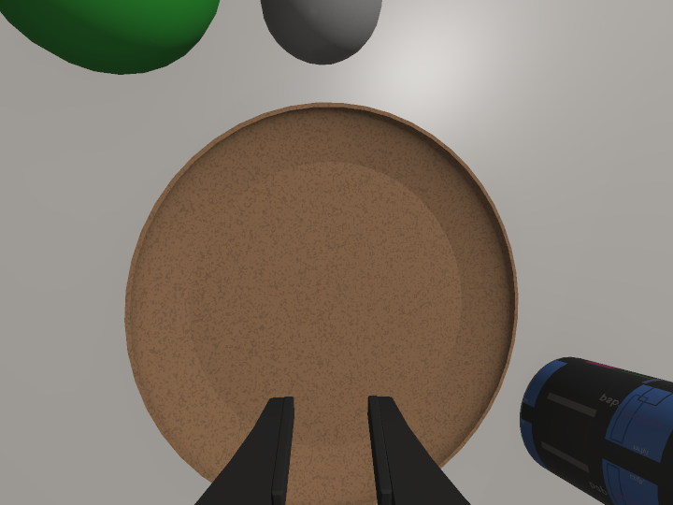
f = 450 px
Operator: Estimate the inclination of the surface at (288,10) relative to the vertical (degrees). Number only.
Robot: 28
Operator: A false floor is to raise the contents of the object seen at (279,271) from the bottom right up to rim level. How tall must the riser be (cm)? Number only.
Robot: 1.2
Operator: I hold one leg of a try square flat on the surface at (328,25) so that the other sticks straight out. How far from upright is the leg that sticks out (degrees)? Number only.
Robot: 50
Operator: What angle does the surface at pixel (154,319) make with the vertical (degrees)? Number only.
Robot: 60
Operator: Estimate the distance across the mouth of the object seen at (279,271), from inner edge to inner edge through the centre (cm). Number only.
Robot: 14.7
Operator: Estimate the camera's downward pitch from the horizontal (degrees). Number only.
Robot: 73
